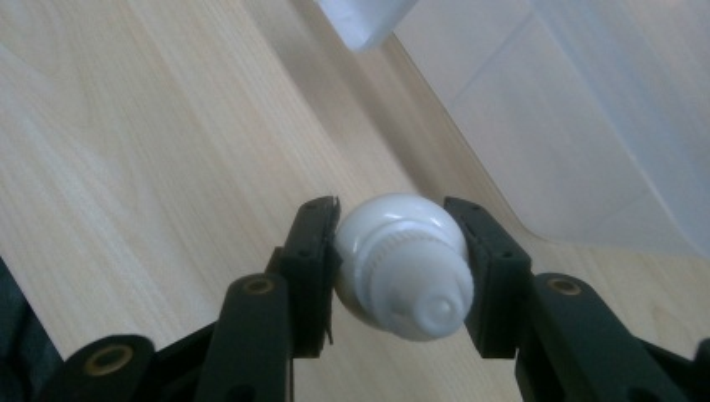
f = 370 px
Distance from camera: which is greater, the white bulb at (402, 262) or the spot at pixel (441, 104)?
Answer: the spot at pixel (441, 104)
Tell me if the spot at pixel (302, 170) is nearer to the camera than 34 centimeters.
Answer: yes
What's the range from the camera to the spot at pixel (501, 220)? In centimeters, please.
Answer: 18.0 centimeters
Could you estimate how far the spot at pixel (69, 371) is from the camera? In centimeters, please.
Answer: 5.2 centimeters
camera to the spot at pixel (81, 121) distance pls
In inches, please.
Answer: 6.7 inches
